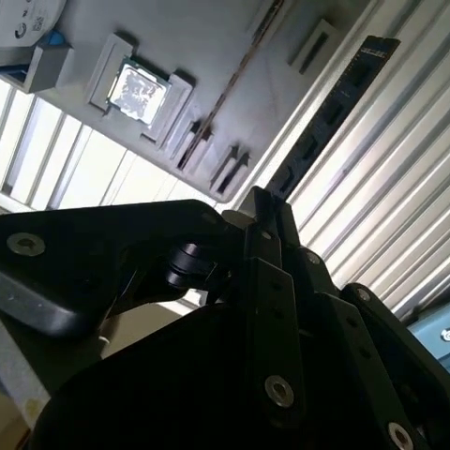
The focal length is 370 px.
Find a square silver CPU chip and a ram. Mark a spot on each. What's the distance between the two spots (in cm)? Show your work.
Square silver CPU chip: at (139, 91), depth ~ 26.5 cm
Ram: at (329, 112), depth ~ 14.5 cm
Difference across the image ~ 12.3 cm
Depth difference = 26.5 - 14.5 = 12.0 cm
Total distance = sqrt(difference across the image**2 + depth difference**2) = sqrt(12.3**2 + 12.0**2) = 17.2 cm
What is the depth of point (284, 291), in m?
0.091
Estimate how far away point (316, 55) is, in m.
0.253
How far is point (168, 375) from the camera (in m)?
0.067
